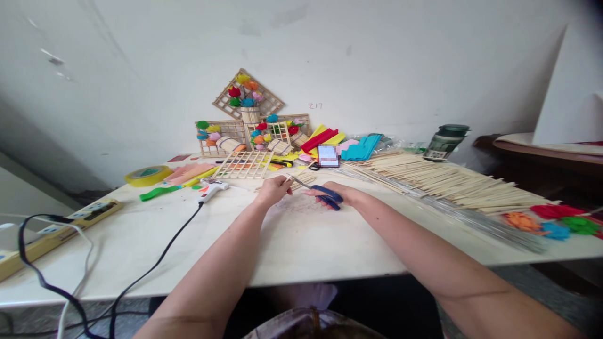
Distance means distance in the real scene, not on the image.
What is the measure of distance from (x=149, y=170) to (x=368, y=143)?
0.898 m

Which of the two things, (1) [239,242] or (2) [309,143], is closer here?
(1) [239,242]

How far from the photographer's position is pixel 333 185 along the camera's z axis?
319mm

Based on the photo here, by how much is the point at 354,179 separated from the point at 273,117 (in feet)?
1.553

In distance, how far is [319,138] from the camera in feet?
2.160

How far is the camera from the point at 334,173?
525 mm

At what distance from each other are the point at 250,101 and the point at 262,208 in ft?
1.876

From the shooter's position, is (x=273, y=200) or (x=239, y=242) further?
(x=273, y=200)

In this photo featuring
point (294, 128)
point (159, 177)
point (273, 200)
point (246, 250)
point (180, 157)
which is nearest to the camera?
point (246, 250)

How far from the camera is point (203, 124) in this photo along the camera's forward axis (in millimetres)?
638

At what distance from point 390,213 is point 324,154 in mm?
401

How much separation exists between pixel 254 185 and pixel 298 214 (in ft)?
0.675

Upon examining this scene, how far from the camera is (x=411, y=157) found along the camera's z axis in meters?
0.553

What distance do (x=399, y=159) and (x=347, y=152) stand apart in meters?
0.190

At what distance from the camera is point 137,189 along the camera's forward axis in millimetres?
482

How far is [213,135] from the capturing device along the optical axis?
0.640m

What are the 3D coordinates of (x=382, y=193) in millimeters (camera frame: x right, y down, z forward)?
(247, 95, 423)

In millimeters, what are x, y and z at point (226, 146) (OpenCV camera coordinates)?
(-315, -126, 661)

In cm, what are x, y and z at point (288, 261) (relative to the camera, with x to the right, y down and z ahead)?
(-1.3, 21.0, 25.0)

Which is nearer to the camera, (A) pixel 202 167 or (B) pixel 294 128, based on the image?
(A) pixel 202 167

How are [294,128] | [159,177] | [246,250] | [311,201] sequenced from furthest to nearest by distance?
[294,128] → [159,177] → [311,201] → [246,250]

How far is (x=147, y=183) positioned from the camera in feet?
1.642

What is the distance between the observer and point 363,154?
22.87 inches
